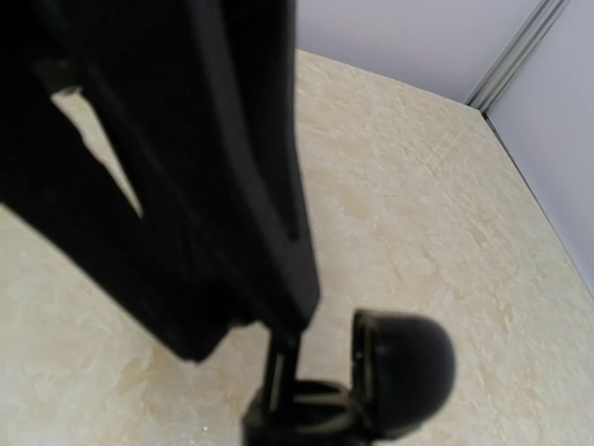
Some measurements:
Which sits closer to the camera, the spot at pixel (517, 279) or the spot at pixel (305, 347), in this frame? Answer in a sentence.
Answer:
Comparing how far the spot at pixel (517, 279) and the spot at pixel (305, 347) are from the camera, the nearer is the spot at pixel (305, 347).
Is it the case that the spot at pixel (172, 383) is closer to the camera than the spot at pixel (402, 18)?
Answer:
yes
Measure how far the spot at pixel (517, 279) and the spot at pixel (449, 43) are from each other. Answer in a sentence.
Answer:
Measured in 3D, the distance from the spot at pixel (517, 279) to the spot at pixel (449, 43) is 45.9 centimeters.
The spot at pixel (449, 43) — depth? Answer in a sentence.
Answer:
The range from the camera to the spot at pixel (449, 43) is 78.7 centimeters.
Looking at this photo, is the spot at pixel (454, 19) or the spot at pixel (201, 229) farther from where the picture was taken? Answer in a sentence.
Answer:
Between the spot at pixel (454, 19) and the spot at pixel (201, 229), the greater distance from the camera belongs to the spot at pixel (454, 19).
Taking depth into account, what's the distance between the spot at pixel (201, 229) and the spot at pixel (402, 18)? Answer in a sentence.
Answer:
In the real scene, the spot at pixel (201, 229) and the spot at pixel (402, 18) are separated by 77.5 centimeters, point to point.
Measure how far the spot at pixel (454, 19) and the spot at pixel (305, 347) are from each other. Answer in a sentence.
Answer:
The segment joining the spot at pixel (454, 19) and the spot at pixel (305, 347) has a length of 64.8 centimeters.
